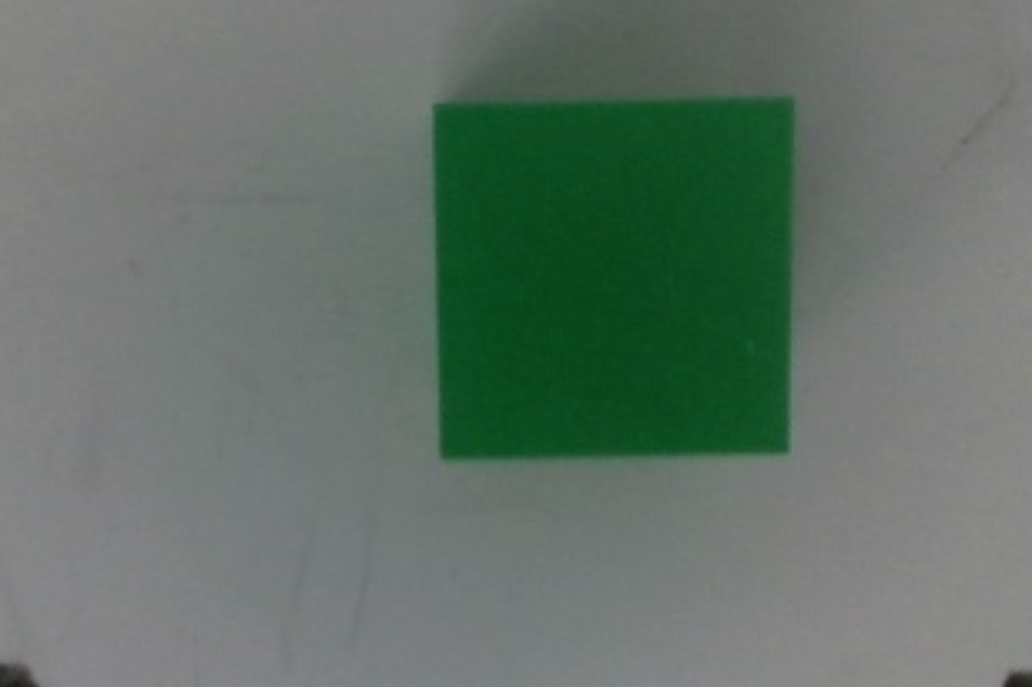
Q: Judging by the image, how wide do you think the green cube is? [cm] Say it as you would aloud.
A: Five centimetres.
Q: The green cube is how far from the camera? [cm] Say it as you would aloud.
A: Twenty centimetres.
